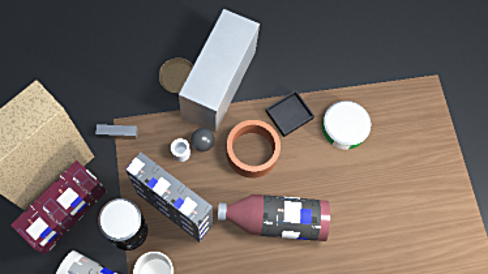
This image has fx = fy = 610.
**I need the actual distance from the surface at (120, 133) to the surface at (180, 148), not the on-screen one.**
4.4 in

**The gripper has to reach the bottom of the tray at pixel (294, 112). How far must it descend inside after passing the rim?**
0.6 in

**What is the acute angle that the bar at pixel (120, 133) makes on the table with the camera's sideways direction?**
1°

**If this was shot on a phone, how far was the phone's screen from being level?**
18°

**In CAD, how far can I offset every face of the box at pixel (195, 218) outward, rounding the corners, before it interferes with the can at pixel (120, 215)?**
1.0 in

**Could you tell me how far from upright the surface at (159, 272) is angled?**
90°

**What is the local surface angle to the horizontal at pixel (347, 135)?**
1°

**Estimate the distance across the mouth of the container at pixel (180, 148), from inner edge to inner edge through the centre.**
0.9 in

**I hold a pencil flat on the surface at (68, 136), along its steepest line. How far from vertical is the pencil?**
0°

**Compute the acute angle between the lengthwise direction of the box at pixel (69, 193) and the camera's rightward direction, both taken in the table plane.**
49°

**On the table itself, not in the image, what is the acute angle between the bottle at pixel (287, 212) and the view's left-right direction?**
4°

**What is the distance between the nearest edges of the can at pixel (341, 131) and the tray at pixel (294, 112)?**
0.6 in

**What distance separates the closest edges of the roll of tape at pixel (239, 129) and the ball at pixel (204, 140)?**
0.9 in

